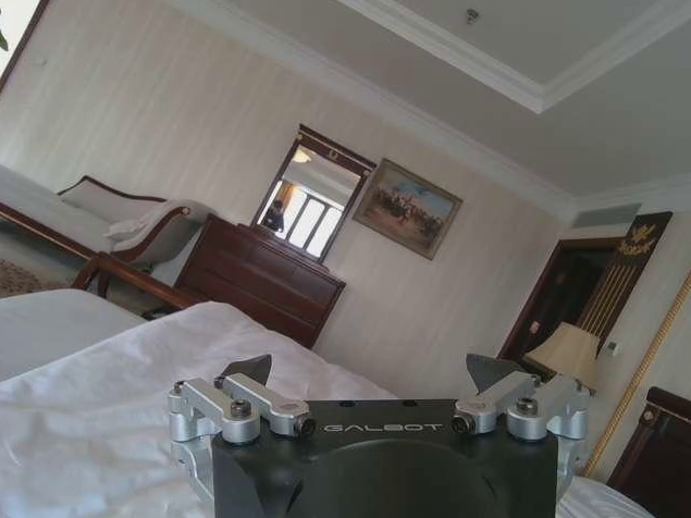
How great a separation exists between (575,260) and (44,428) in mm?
3893

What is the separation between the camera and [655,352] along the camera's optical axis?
2272 mm

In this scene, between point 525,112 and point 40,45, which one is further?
point 40,45

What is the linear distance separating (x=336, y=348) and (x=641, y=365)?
2215mm

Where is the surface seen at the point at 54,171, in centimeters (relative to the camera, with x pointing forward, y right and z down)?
(354.4, -240.6, -72.6)

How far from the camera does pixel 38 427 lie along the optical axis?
0.553 m

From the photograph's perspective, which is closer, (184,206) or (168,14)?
(184,206)

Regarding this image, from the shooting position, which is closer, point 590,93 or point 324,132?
point 590,93

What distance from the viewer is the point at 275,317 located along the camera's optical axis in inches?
128.64

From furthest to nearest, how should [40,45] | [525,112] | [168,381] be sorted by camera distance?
[40,45]
[525,112]
[168,381]

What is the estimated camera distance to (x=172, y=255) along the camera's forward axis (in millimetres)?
3274

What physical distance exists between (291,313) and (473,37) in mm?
2237

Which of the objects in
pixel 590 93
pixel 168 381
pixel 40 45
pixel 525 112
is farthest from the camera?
pixel 40 45

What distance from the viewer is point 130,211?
3455 mm

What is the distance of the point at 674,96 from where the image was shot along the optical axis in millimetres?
2148

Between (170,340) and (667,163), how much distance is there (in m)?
3.061

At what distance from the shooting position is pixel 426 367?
3782 mm

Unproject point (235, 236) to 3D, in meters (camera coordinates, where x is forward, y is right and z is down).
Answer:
(3.250, -0.829, -0.168)

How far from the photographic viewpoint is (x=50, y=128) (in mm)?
3537

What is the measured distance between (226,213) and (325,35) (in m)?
1.611

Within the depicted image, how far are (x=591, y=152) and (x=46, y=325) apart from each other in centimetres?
328.2

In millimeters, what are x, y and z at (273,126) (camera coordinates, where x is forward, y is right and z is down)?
(3670, -611, -1126)

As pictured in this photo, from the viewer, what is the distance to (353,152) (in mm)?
3670
